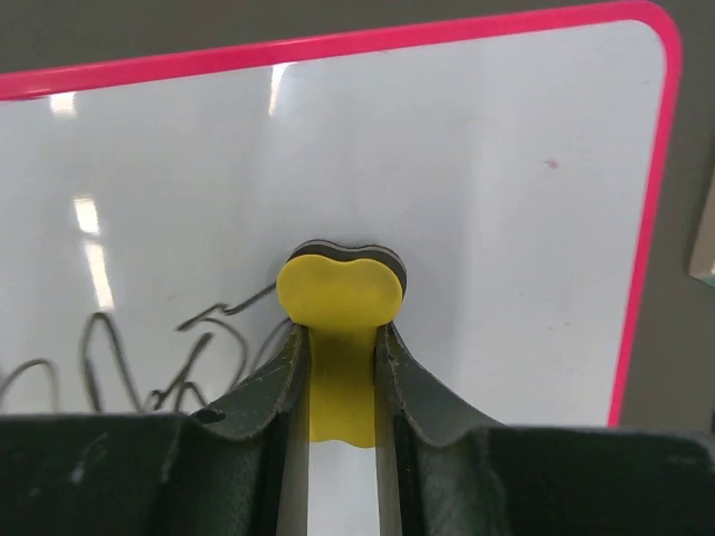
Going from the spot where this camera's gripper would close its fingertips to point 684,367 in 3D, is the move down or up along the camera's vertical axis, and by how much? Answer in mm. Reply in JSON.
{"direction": "down", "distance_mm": 46}

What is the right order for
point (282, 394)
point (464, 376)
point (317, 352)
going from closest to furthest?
point (282, 394), point (317, 352), point (464, 376)

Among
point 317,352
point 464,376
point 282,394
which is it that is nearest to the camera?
point 282,394

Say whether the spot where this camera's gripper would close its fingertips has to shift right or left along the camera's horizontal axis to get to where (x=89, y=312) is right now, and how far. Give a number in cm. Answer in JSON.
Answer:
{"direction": "left", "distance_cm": 8.3}

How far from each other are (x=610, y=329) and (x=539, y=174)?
0.080 m

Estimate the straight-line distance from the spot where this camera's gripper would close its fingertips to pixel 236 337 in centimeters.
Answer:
3.9

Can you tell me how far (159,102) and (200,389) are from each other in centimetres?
9.6

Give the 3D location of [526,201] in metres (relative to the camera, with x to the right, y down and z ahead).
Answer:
(0.063, -0.026, 0.162)

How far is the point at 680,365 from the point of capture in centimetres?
29.4

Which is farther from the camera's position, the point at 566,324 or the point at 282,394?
the point at 566,324

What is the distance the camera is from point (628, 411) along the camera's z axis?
30.0 centimetres

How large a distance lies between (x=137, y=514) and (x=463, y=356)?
0.154 metres

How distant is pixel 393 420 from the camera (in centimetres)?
8.7

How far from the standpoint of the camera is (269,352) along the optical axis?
157 mm

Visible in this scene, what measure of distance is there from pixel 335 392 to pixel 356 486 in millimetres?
67

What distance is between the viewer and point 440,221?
15.7 centimetres

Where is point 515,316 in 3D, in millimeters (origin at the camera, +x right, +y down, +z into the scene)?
(63, 18, 173)

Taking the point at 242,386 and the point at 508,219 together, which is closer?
the point at 242,386

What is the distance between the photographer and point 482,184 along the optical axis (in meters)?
0.156

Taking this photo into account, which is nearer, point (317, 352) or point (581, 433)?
point (581, 433)

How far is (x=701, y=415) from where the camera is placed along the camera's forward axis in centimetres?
30.9

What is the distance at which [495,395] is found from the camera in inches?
7.25

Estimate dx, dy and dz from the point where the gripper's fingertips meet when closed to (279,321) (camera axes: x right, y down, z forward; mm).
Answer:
(-24, -3, 6)

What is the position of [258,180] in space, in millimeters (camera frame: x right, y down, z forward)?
(-32, -29, 141)

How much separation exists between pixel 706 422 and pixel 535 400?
0.215 m

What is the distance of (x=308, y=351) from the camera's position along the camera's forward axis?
0.125 metres
